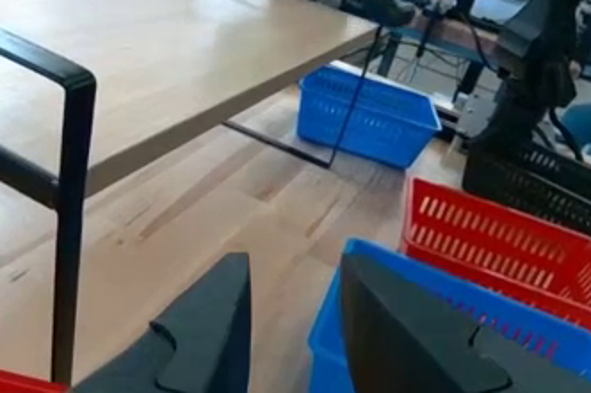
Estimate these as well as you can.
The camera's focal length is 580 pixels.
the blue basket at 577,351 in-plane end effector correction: 7.0 in right; 5.9 in down
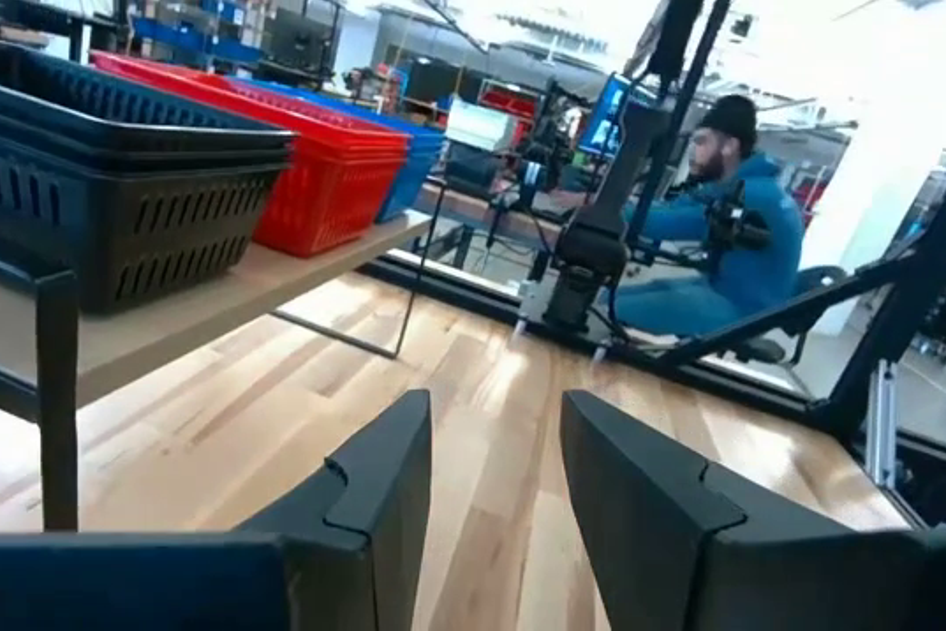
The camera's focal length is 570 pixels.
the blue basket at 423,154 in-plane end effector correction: 1.3 in left; 1.0 in up
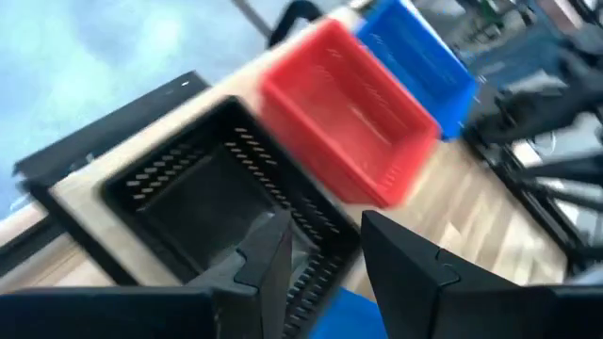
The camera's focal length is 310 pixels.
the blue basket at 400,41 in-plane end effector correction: 4.5 in right; 3.1 in up
